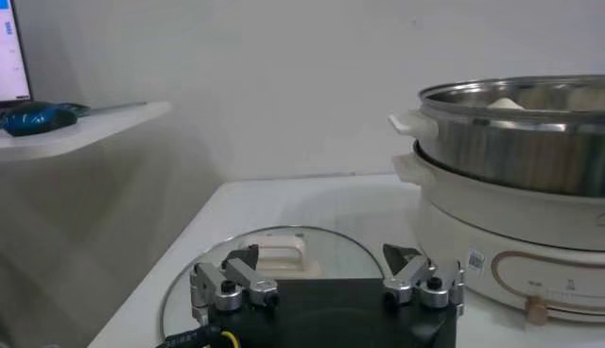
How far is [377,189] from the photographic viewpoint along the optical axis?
66.3cm

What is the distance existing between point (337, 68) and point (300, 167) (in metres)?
0.241

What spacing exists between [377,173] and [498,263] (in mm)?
436

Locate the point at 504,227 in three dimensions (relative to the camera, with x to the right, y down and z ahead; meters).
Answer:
(0.200, 0.051, 0.310)

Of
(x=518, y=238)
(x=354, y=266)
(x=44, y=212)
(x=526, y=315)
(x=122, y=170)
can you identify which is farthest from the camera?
(x=44, y=212)

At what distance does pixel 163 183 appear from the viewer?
2.572 feet

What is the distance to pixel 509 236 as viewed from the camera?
1.016 ft

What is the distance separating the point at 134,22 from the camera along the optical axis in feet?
2.126

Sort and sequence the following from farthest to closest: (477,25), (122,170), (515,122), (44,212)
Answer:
(44,212) → (122,170) → (477,25) → (515,122)

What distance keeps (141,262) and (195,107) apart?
485 millimetres

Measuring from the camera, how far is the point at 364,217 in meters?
0.556

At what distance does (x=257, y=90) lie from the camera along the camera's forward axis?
68.9cm

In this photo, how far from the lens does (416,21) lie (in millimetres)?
622

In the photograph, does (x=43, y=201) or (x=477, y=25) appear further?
(x=43, y=201)

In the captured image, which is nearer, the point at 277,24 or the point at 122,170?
the point at 277,24

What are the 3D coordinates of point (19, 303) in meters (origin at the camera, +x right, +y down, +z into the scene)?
(-0.889, 0.391, 0.958)

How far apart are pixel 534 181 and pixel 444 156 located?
9.0 centimetres

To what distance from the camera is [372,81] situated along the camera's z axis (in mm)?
670

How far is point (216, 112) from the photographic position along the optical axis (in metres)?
0.710

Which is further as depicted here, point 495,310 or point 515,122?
point 495,310

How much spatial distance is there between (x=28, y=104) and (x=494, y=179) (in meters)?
0.579

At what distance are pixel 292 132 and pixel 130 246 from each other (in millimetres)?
560

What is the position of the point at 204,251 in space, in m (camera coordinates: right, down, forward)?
(-0.162, 0.119, 0.498)
